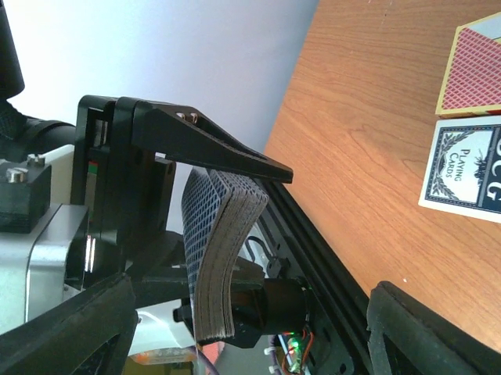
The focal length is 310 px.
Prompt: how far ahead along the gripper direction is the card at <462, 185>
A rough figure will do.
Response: 0.11 m

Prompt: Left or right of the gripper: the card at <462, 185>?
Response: Right

